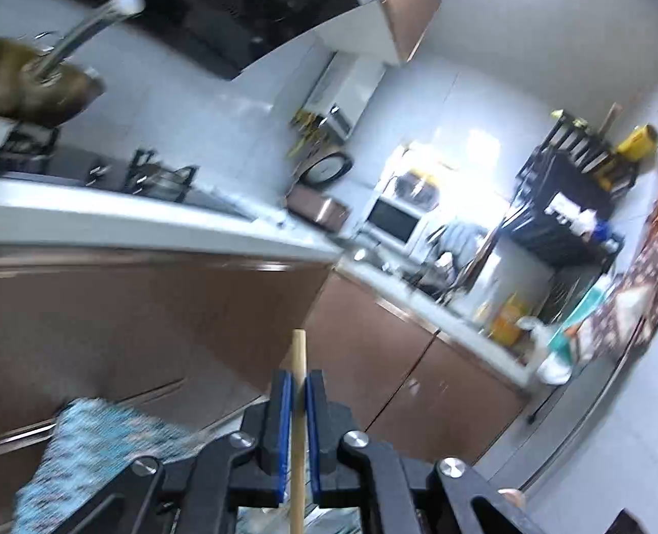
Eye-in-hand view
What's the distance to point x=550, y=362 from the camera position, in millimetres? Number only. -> 710
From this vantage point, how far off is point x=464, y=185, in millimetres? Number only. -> 1560
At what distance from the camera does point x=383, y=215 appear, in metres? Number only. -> 1.619
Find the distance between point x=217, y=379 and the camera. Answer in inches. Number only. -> 31.8
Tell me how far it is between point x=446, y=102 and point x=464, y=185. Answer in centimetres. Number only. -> 50.3
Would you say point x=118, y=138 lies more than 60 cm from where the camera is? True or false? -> True.
